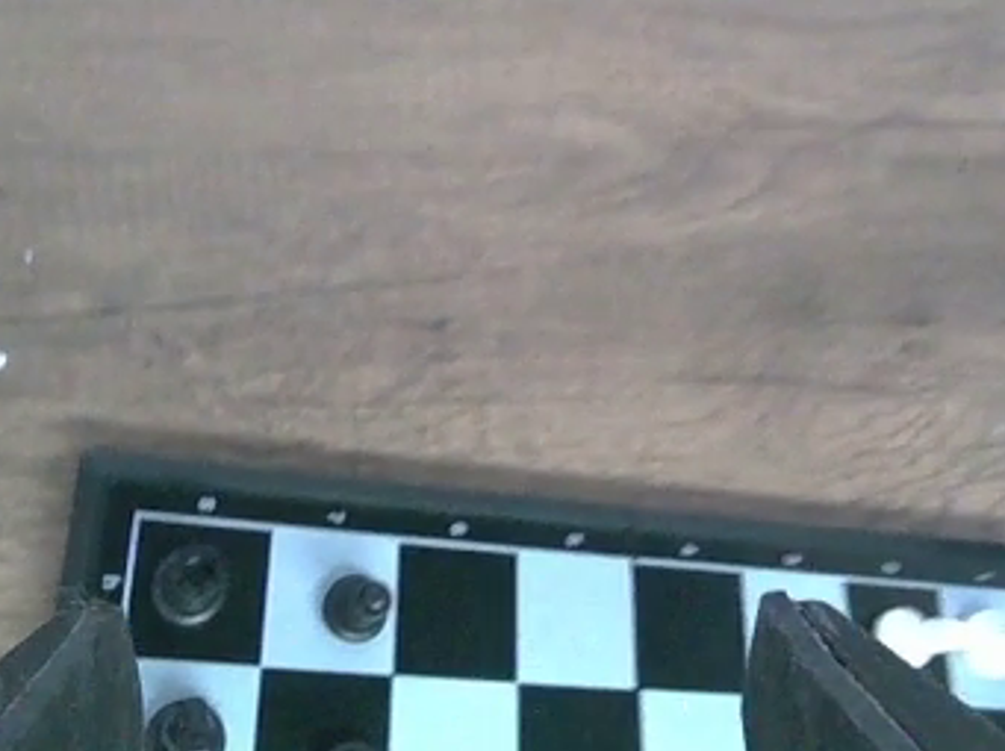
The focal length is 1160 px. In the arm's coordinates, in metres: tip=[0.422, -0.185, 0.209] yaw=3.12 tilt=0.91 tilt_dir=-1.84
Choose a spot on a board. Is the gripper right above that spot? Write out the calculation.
Board: at (540, 687)
Going straight down, the gripper lands at: (201, 749)
Offset right in the picture ≈ 0.082 m
Offset up in the picture ≈ 0.015 m
Picture right, in the arm's axes = (cos(yaw), sin(yaw)) = (cos(3.12), sin(3.12)) = (-1.000, 0.022)
Picture up, in the arm's axes = (-sin(yaw), cos(yaw)) = (-0.022, -1.000)
Move = offset right * picture right + offset up * picture up = 0.082 * (-1.000, 0.022) + 0.015 * (-0.022, -1.000) = (-0.082, -0.013) m
New position = tip + move = (0.422, -0.185) + (-0.082, -0.013) = (0.340, -0.198) m
Distance to move = sqrt((-0.082)^2 + (-0.013)^2) = 0.083 m
Lined up (within 0.02 m)? 0.083 >= 0.02, so no
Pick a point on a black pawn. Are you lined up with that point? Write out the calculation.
Black pawn: at (358, 605)
Going straight down, the gripper lands at: (201, 749)
Offset right in the picture ≈ 0.034 m
Offset up in the picture ≈ 0.032 m
Picture right, in the arm's axes = (cos(yaw), sin(yaw)) = (cos(3.12), sin(3.12)) = (-1.000, 0.022)
Picture up, in the arm's axes = (-sin(yaw), cos(yaw)) = (-0.022, -1.000)
Move = offset right * picture right + offset up * picture up = 0.034 * (-1.000, 0.022) + 0.032 * (-0.022, -1.000) = (-0.035, -0.031) m
New position = tip + move = (0.422, -0.185) + (-0.035, -0.031) = (0.387, -0.216) m
Distance to move = sqrt((-0.035)^2 + (-0.031)^2) = 0.047 m
Lined up (within 0.02 m)? 0.047 >= 0.02, so no
